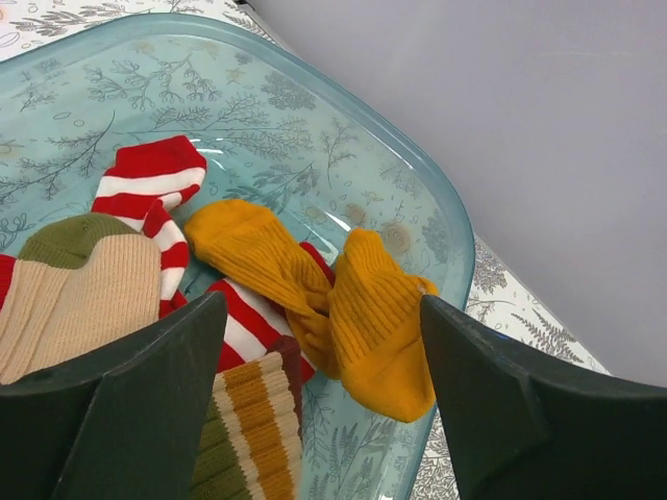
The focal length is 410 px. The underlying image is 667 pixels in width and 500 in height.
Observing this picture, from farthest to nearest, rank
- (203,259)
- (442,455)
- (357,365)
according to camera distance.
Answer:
(442,455), (203,259), (357,365)

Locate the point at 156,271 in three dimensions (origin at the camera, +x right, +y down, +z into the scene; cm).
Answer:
(-7.5, 0.8, 18.1)

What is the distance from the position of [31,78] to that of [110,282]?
0.383ft

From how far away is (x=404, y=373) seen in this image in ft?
0.599

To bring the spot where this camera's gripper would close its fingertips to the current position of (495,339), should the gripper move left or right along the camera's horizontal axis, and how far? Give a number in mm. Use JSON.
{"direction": "right", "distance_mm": 42}

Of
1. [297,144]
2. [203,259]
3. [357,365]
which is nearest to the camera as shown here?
[357,365]

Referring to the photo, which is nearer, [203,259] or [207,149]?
[203,259]

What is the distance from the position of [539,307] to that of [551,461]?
1.111 ft

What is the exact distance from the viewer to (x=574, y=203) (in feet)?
1.116

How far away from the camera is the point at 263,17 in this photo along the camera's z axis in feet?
1.484

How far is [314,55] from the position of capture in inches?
17.22

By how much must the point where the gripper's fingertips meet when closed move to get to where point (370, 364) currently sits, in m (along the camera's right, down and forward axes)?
(0.022, 0.033, 0.040)

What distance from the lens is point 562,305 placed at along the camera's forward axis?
0.382 m

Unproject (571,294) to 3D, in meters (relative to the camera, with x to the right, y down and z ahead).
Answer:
(0.229, 0.038, 0.377)

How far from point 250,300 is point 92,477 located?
17.0 cm

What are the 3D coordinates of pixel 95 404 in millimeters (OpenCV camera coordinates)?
(-39, 25, 68)

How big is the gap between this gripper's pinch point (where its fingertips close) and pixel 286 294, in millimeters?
84

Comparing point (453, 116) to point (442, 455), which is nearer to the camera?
point (442, 455)

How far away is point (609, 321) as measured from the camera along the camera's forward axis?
0.370m

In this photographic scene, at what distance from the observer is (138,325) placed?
0.164 m

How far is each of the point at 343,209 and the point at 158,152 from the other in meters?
0.143

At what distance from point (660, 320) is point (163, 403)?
40.9 centimetres

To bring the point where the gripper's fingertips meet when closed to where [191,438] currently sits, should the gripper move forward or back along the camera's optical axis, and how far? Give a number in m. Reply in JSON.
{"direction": "back", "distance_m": 0.036}

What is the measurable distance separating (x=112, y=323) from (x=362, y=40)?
13.77 inches

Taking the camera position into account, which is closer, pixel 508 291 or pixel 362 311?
pixel 362 311

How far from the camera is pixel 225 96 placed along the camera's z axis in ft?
1.118

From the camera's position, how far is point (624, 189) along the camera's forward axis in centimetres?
31.2
